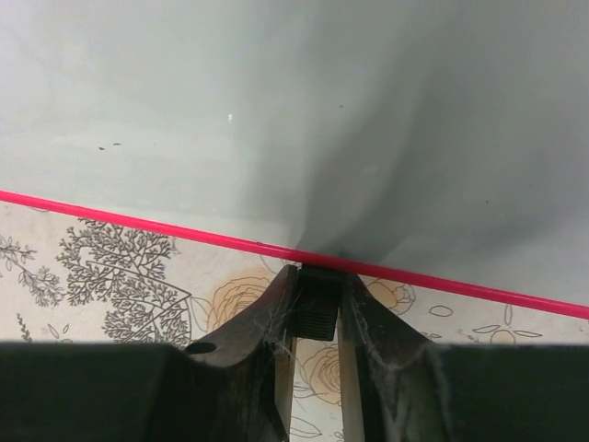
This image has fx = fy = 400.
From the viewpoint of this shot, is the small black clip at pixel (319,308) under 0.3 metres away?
yep
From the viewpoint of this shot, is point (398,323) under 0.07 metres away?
nope
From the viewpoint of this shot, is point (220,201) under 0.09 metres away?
nope
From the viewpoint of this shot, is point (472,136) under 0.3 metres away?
yep
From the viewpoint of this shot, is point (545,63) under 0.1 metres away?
nope
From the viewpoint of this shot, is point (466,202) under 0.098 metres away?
nope
